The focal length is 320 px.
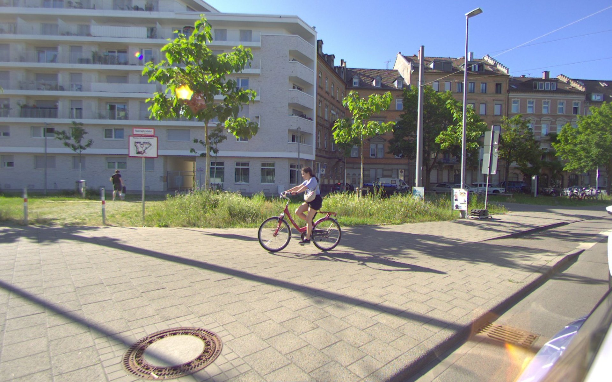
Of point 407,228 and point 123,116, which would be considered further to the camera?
point 123,116

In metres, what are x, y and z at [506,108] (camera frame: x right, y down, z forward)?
(32.71, -12.21, 50.69)

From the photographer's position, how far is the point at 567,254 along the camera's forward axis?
6759 mm

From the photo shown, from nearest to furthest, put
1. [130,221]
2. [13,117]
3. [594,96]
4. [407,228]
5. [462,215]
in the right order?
[130,221] → [407,228] → [462,215] → [13,117] → [594,96]

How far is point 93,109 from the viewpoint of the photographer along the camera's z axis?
3317 centimetres

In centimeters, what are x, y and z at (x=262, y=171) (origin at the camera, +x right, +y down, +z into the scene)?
(-475, -186, 3809)

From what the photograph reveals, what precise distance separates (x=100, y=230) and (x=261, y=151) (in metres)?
26.8

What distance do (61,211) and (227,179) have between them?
914 inches

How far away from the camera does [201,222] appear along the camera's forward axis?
29.2ft

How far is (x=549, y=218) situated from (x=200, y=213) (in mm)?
14784

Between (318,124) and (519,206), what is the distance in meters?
23.3

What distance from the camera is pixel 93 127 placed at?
33.5 m

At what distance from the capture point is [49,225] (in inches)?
321

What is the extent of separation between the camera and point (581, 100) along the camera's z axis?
51.4 meters

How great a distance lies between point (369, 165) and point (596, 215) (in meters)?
33.5

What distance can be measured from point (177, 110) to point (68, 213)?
5258 mm

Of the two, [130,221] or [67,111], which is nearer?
[130,221]

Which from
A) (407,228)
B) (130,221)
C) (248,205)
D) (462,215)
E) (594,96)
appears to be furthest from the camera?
(594,96)

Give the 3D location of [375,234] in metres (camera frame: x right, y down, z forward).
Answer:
(1.95, 1.20, 8.39)

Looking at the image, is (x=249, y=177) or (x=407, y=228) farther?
(x=249, y=177)

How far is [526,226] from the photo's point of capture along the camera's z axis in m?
11.4

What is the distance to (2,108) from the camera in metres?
32.6

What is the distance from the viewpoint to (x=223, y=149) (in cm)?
3391
